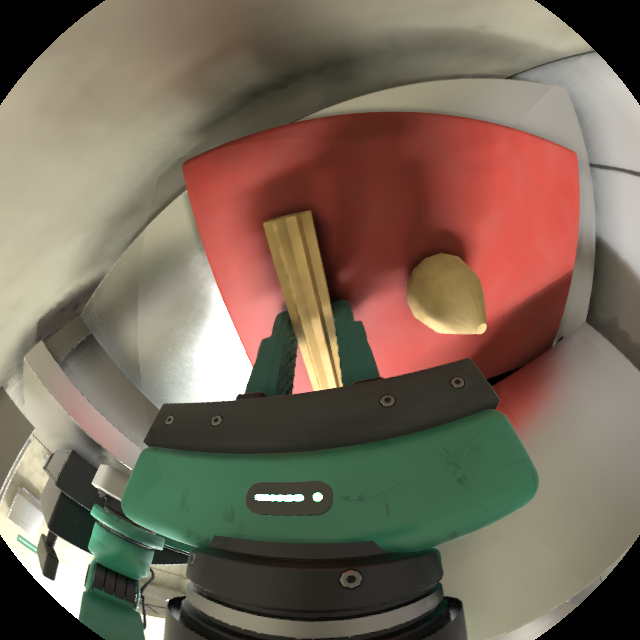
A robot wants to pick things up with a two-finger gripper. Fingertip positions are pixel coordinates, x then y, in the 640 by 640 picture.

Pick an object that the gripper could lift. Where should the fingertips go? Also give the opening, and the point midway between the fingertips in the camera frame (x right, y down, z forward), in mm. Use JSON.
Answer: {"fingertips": [[382, 310], [501, 280]], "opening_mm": 81, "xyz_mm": [72, -14, 115]}

